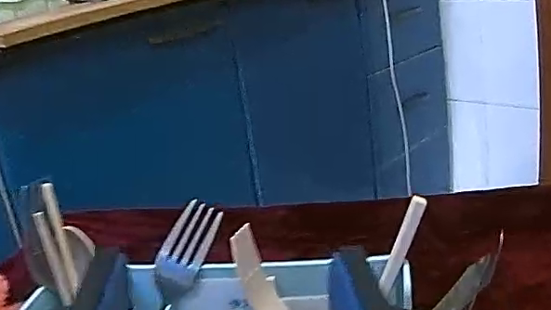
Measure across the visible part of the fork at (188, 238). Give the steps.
Physical size ≈ 5.9 cm
Endpoints: (164, 301), (203, 202)
Apparent size = √((203 − 164)² + (301 − 202)²) = 106 px
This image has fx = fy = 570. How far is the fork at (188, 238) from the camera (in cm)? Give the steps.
Distance = focal length × physical size ÷ apparent size = 570 × 5.9 ÷ 106 = 31.7 cm
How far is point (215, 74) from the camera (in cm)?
99.9
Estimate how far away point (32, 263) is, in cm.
29.1
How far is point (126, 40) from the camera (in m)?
0.87
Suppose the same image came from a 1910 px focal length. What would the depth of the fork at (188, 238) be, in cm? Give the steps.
Distance = focal length × physical size ÷ apparent size = 1910 × 5.9 ÷ 106 = 106.3 cm
